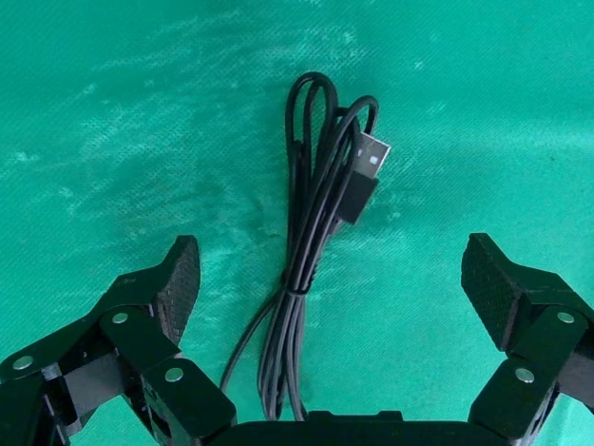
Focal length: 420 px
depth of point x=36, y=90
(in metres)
I'd say 0.136 metres.
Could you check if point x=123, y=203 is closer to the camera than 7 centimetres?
no
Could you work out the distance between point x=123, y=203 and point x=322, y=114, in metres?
It's about 0.080 metres.
